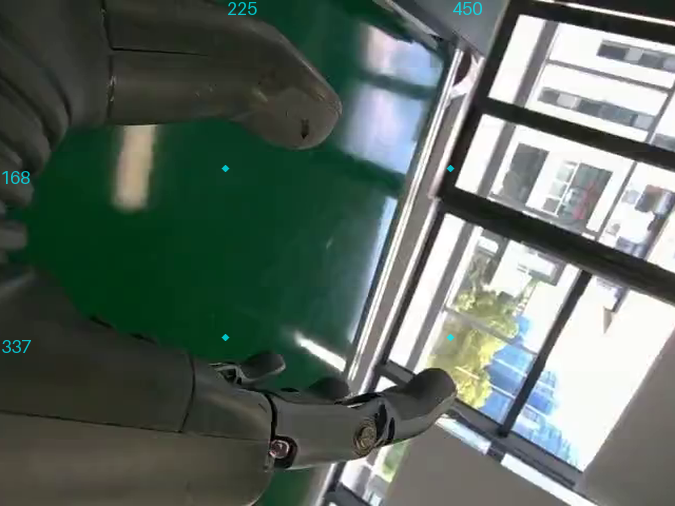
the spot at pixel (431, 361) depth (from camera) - 3.59 m
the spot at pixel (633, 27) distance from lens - 2.97 m
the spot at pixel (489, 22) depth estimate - 0.66 m
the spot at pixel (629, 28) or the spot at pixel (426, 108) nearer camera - the spot at pixel (426, 108)
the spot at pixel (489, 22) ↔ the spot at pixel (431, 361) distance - 3.20 m
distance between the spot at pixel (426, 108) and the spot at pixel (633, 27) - 3.08 m
